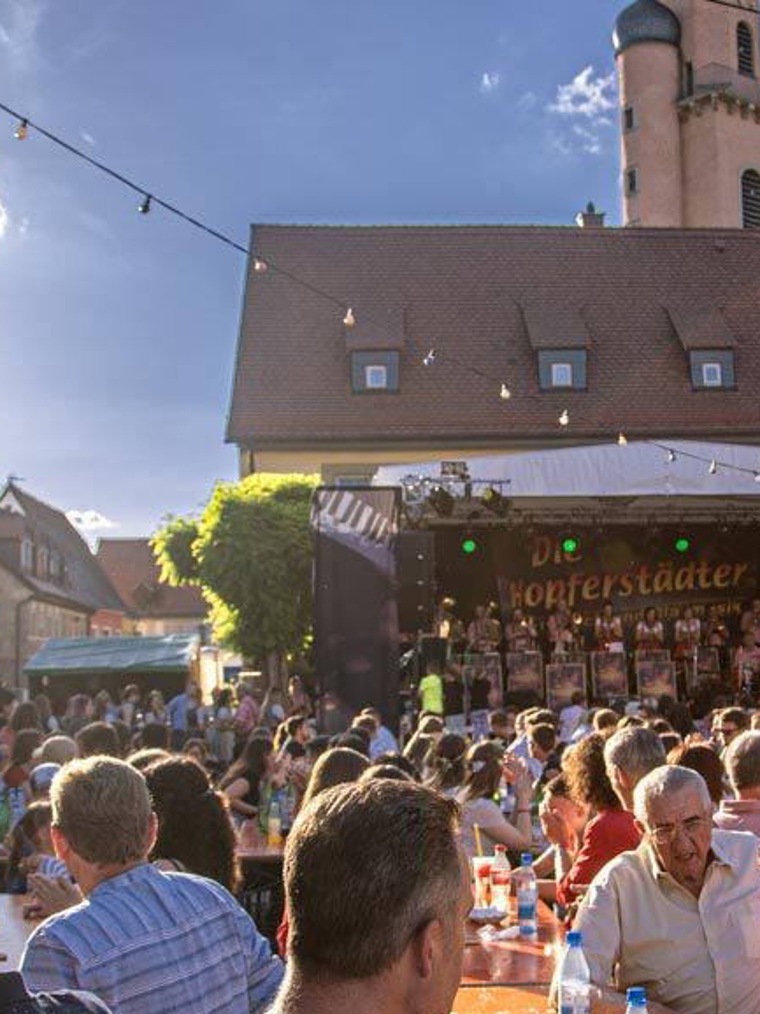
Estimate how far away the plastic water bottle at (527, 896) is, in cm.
590.2
